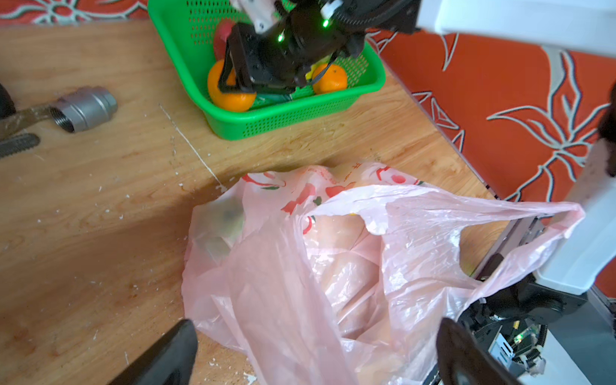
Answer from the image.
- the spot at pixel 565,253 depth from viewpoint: 29.3 centimeters.
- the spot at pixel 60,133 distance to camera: 34.7 centimeters.
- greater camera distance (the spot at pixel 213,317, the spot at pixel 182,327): The spot at pixel 213,317.
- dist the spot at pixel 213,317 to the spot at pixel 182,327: 20.9 centimeters.
